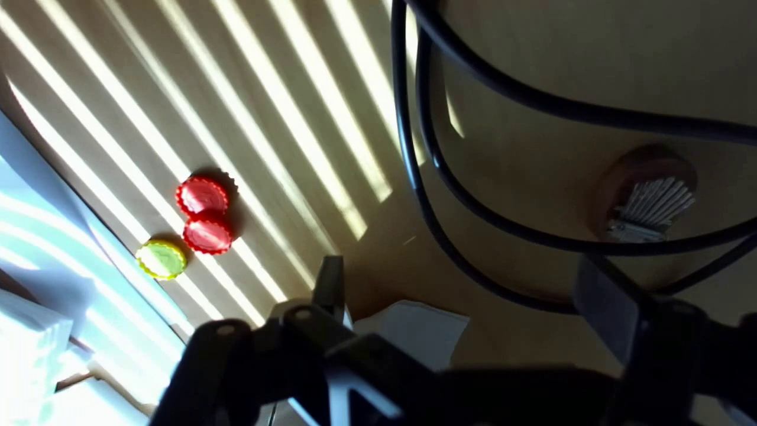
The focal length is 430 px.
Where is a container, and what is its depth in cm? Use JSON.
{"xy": [633, 163], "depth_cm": 26.2}
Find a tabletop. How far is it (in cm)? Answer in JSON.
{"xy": [531, 171], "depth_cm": 27.6}
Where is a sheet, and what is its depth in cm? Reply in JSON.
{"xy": [35, 189], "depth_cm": 26.1}
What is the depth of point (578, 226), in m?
0.297
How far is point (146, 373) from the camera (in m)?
0.361
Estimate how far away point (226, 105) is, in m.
0.249
